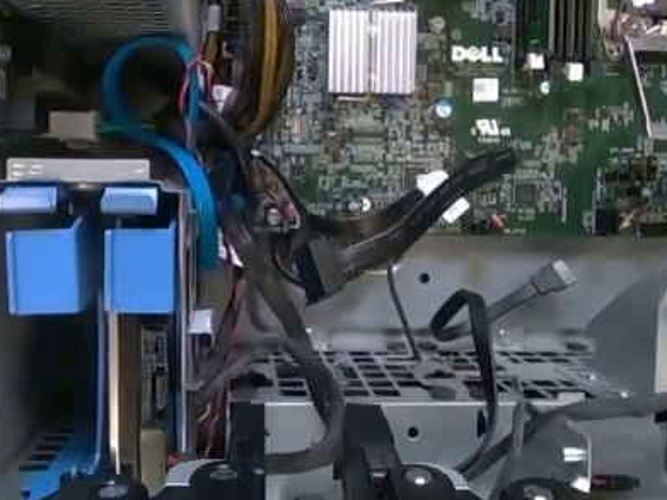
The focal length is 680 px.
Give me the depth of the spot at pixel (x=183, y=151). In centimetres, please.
25.0 cm
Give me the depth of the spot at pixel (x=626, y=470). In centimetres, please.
29.2 cm
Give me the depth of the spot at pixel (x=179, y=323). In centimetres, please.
21.6 cm
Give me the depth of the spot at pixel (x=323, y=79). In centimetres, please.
33.8 cm
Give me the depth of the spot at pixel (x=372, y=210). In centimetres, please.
34.9 cm
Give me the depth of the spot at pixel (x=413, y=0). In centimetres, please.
34.0 cm
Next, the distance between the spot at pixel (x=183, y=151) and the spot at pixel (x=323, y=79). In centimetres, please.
11.3 cm
